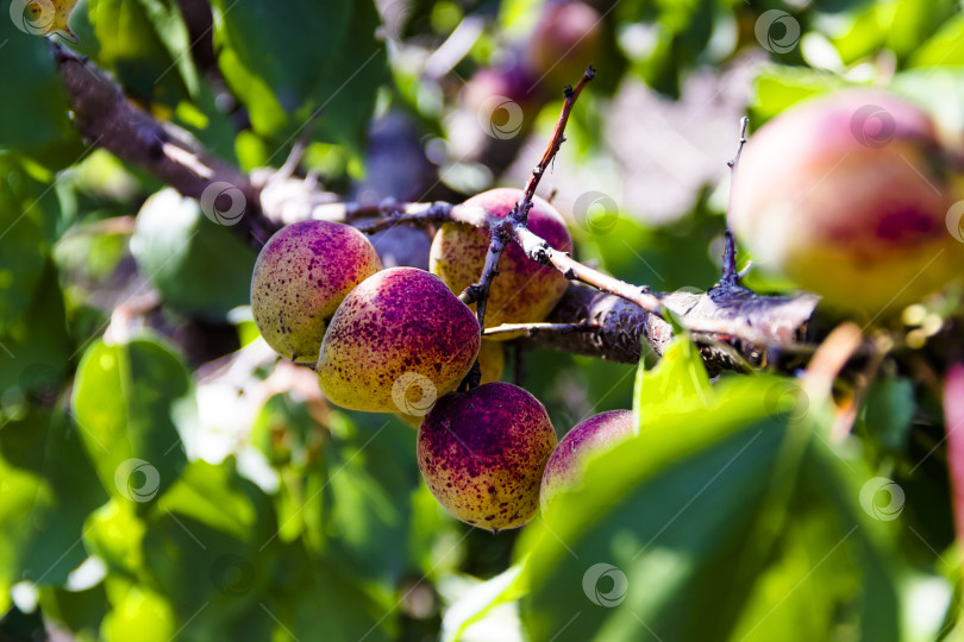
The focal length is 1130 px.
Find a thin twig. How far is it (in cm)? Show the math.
Location: (521, 207)
Opposite edges: (479, 326), (590, 67)
Apparent size = sqrt((590 - 479)^2 + (326 - 67)^2) = 282 px
Actual size ≈ 6.9 cm
Depth = focal length * actual size / apparent size = 1130 * 6.9 / 282 = 27.6 cm
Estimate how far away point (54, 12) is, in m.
0.318
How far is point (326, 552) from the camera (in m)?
0.437
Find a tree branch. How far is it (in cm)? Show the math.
Location: (576, 306)
Opposite edges: (76, 115), (790, 347)
Apparent size = sqrt((790 - 76)^2 + (347 - 115)^2) = 751 px
Actual size ≈ 21.8 cm
Depth = focal length * actual size / apparent size = 1130 * 21.8 / 751 = 32.8 cm
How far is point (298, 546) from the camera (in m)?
0.439
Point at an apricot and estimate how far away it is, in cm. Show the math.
Location: (396, 344)
Opposite edges: (321, 386), (467, 306)
Apparent size = sqrt((467 - 321)^2 + (386 - 306)^2) = 166 px
Actual size ≈ 4.1 cm
Depth = focal length * actual size / apparent size = 1130 * 4.1 / 166 = 27.9 cm
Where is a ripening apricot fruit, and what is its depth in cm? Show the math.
Location: (851, 201)
Opposite edges: (763, 127), (944, 284)
Apparent size = sqrt((944 - 763)^2 + (284 - 127)^2) = 240 px
Actual size ≈ 4.4 cm
Depth = focal length * actual size / apparent size = 1130 * 4.4 / 240 = 20.7 cm
